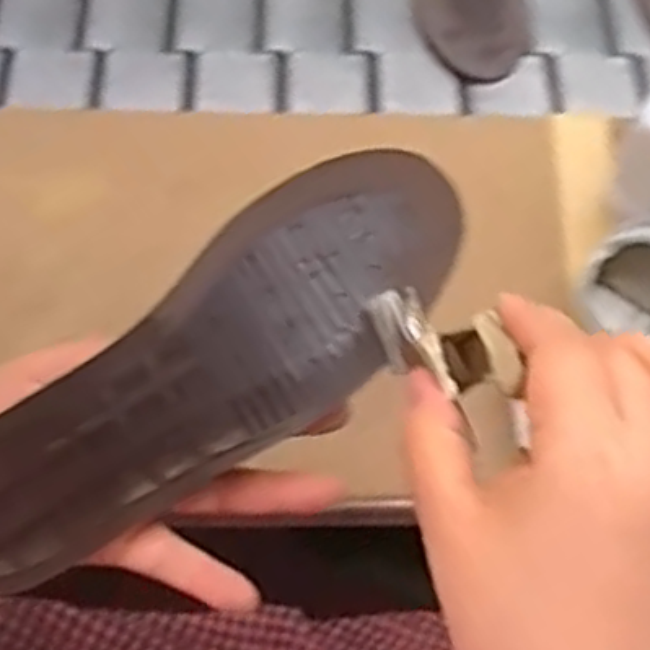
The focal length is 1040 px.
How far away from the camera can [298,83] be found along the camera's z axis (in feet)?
2.327

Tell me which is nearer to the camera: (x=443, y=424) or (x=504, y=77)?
(x=443, y=424)

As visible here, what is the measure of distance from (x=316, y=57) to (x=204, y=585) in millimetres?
426

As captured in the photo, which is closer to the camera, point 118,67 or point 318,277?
point 318,277

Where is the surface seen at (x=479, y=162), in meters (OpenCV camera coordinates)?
(0.095, -0.100, 0.630)

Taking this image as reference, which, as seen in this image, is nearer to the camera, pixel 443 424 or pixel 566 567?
pixel 566 567

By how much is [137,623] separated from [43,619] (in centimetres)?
6.2

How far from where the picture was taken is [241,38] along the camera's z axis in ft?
2.358

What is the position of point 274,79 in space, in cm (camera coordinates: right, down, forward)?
(-3.6, -17.3, 71.5)

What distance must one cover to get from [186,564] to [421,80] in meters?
0.421

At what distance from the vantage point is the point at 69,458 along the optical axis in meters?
0.408

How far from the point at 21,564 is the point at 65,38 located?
434 mm

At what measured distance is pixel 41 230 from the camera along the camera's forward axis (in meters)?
0.608

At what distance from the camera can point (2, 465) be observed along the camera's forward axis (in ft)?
1.334

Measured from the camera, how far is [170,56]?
71.2 cm

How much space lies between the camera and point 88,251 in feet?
1.996

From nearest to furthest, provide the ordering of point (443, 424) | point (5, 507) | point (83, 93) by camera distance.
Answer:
point (443, 424), point (5, 507), point (83, 93)

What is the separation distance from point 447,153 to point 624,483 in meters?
0.361

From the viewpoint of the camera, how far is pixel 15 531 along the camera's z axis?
1.335 ft

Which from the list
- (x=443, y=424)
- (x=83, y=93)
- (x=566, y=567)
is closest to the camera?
(x=566, y=567)

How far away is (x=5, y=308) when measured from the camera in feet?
1.935

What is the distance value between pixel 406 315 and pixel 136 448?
11.6 cm

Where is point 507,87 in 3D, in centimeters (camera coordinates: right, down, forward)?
(12.9, -16.8, 71.9)
